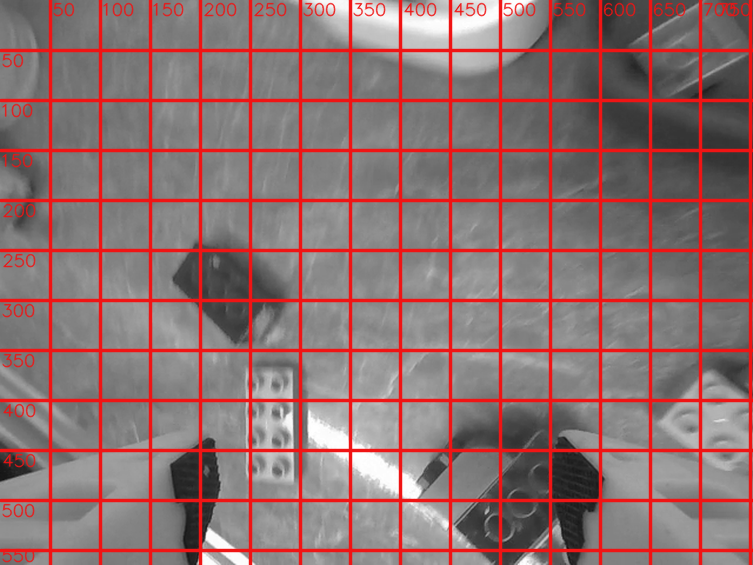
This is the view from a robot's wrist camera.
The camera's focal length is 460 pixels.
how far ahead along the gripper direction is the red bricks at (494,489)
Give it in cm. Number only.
8.1
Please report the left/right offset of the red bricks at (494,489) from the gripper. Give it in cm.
right: 5.3
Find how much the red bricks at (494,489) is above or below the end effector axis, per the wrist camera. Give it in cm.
down: 10.9
